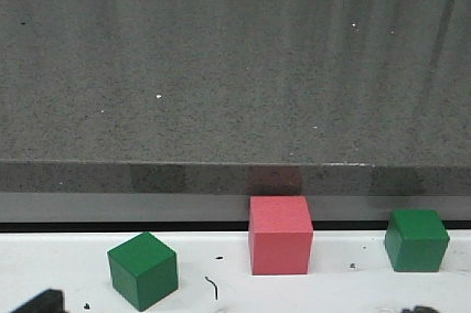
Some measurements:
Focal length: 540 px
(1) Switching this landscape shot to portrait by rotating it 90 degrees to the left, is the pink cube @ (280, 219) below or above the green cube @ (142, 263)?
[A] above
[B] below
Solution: A
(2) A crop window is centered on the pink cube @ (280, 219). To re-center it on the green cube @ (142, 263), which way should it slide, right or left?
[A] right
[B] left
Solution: B
